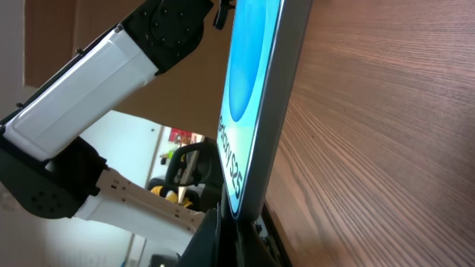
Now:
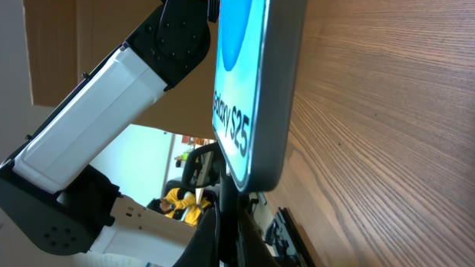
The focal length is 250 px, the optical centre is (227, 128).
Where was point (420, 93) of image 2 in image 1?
[381, 91]
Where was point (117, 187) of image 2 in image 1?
[105, 160]
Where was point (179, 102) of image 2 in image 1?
[169, 94]
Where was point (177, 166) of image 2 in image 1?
[162, 163]
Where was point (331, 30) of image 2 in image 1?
[314, 36]
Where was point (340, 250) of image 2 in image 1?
[306, 231]
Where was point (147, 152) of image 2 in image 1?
[133, 147]
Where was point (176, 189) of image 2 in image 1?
[159, 188]
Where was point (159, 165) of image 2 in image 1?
[143, 161]
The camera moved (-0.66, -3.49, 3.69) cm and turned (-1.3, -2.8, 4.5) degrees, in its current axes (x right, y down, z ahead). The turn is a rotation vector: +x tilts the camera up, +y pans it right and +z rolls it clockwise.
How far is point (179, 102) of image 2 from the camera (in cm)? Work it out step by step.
Same point in image 1: (169, 94)
Lens distortion: small
Without the rotation = (169, 94) rotated by (1.3, 2.8, -4.5) degrees = (179, 93)
Shift in y = 93 − 102 = -9 px, too small to triangulate
Depth by eye ≈ 79.4 cm
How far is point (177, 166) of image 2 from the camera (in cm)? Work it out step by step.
Same point in image 1: (162, 163)
Lens distortion: small
Without the rotation = (162, 163) rotated by (1.3, 2.8, -4.5) degrees = (178, 161)
Shift in y = 161 − 166 = -5 px, too small to triangulate
Depth by eye ≈ 228.5 cm
